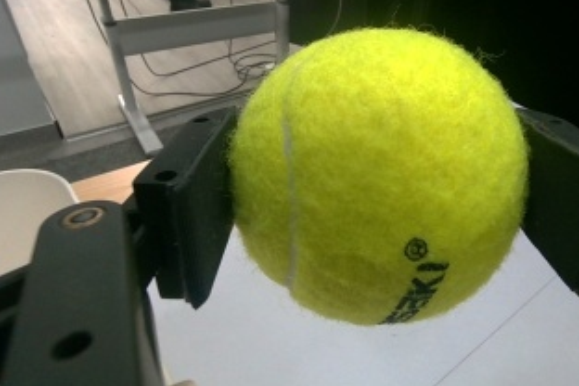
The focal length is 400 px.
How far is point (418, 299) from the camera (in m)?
0.086
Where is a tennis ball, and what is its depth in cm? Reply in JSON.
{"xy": [377, 149], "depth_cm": 7.6}
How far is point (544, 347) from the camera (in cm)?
31.5
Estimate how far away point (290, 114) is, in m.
0.081
